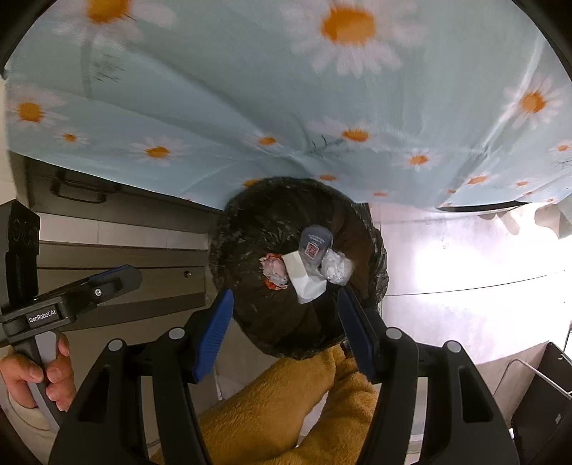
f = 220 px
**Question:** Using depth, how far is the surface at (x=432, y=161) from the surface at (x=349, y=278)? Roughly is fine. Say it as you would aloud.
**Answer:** twenty-one centimetres

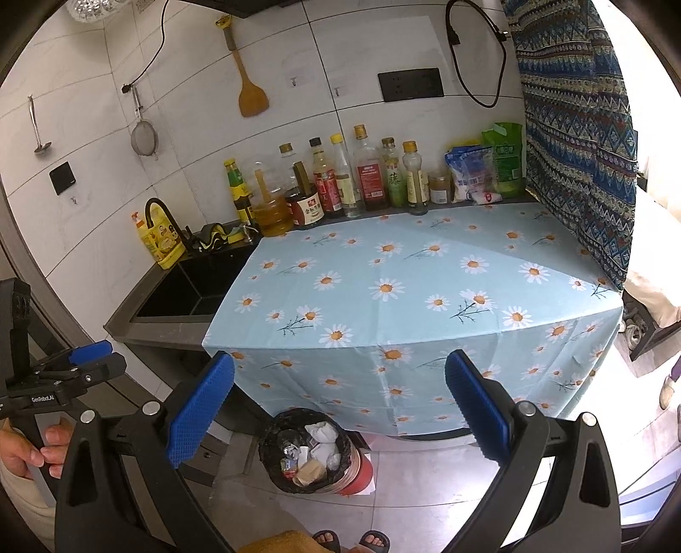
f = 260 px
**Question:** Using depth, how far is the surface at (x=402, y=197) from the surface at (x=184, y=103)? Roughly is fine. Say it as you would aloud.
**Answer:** eighty centimetres

